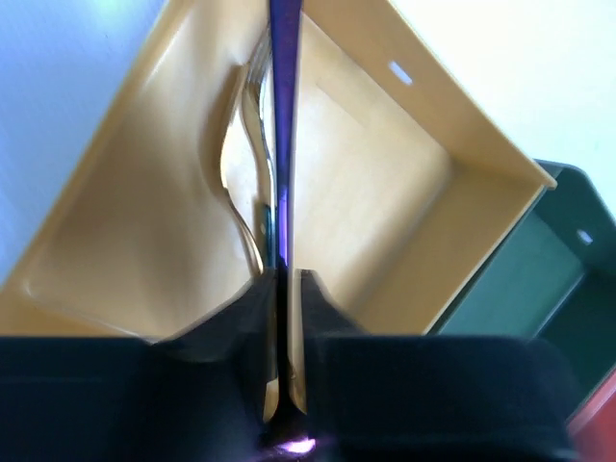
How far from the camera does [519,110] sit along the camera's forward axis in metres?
0.24

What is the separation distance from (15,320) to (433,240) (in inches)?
8.82

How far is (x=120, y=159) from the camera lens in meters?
0.17

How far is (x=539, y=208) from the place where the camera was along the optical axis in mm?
263

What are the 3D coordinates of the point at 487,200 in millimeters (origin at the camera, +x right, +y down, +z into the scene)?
(100, -18, 202)

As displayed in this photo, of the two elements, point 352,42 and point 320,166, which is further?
point 320,166

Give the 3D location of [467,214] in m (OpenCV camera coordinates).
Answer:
(0.092, -0.011, 0.209)

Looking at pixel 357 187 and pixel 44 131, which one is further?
pixel 357 187

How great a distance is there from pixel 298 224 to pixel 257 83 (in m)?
0.08

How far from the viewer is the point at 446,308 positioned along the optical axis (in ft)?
0.66

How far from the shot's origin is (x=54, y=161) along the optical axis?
0.17 metres

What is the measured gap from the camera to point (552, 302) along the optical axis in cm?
31.9

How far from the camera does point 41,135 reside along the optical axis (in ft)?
0.53

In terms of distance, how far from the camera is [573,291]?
31.8 cm

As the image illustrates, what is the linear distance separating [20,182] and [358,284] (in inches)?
7.32

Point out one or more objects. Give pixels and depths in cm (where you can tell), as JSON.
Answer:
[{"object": "thin purple handle", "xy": [284, 144]}, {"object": "yellow box", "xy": [386, 193], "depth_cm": 22.7}]

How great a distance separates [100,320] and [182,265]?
50 mm

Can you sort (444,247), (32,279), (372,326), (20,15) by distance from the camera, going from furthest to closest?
(444,247) → (32,279) → (20,15) → (372,326)
